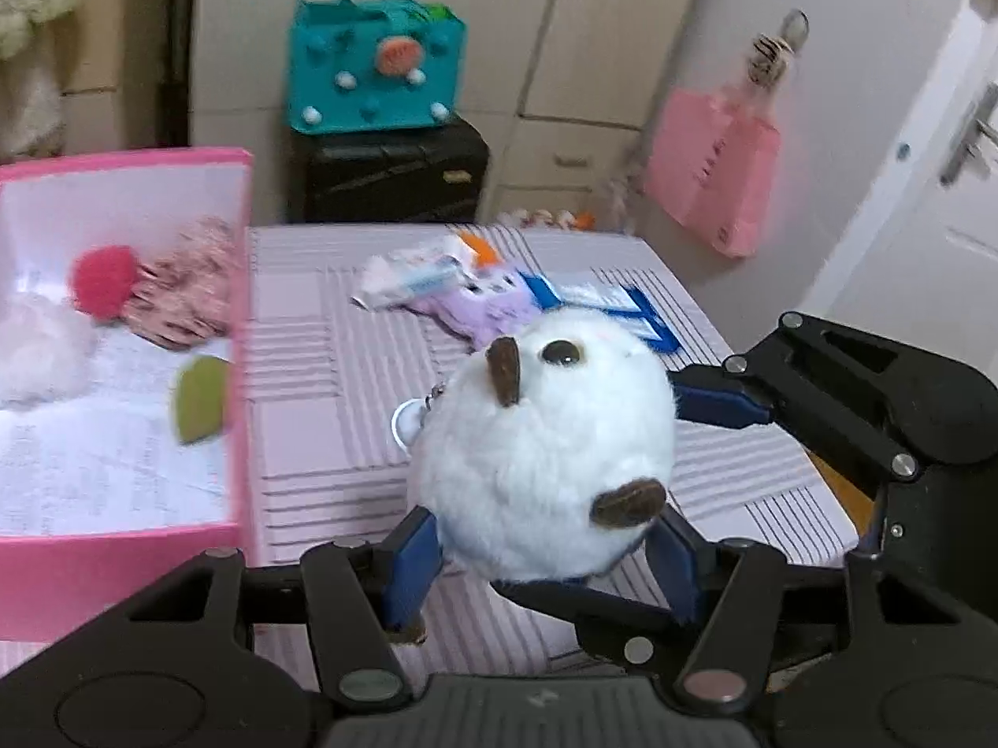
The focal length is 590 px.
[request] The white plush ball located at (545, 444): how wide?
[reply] 72 millimeters, roughly.
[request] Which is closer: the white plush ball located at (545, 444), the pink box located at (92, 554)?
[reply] The white plush ball is in front.
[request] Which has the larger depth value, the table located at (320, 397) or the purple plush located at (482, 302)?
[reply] It would be the purple plush.
